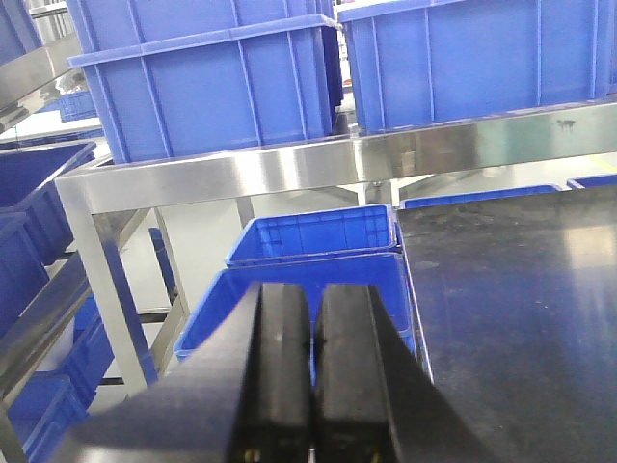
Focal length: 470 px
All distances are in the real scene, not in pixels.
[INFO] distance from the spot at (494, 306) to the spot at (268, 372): 35.3cm
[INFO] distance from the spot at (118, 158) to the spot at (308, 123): 28.8cm
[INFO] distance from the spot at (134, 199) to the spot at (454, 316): 46.8cm
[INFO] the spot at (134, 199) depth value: 67.5cm
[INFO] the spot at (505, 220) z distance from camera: 54.6cm
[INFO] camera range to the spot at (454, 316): 39.3cm
